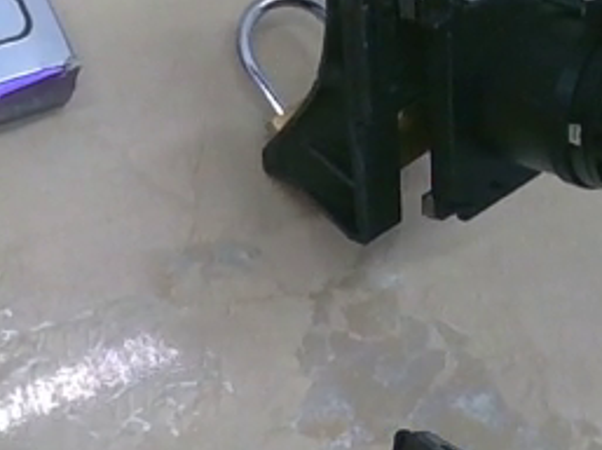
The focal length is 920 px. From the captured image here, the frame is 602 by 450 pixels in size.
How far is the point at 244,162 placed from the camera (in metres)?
0.417

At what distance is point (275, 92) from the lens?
43.4cm

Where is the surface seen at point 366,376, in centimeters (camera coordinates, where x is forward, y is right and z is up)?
(40.8, 2.8, -6.7)

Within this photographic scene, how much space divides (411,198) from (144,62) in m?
0.140

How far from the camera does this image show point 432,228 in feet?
1.465

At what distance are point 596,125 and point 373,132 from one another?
7.2 cm

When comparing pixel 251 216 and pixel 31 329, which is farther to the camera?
pixel 251 216

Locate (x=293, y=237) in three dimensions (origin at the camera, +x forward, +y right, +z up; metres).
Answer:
(0.415, -0.004, -0.006)

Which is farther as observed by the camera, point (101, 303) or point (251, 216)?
point (251, 216)

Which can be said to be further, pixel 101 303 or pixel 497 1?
pixel 101 303

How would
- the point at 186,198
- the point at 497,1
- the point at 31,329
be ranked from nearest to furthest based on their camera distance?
1. the point at 497,1
2. the point at 31,329
3. the point at 186,198

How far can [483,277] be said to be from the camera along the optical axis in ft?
1.475

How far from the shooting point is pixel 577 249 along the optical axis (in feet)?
1.565

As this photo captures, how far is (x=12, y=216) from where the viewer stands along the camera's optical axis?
1.199 feet

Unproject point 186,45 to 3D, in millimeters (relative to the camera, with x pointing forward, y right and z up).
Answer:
(423, -54, 82)

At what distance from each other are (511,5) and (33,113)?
19.2cm

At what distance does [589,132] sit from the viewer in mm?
298

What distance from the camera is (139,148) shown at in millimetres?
398

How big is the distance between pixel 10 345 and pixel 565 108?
0.716 feet

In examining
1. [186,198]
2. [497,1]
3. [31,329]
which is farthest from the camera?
[186,198]

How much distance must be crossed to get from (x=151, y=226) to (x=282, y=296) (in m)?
0.065

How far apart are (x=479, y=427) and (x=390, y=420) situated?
1.78 inches

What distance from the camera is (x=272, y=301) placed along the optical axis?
40.1cm
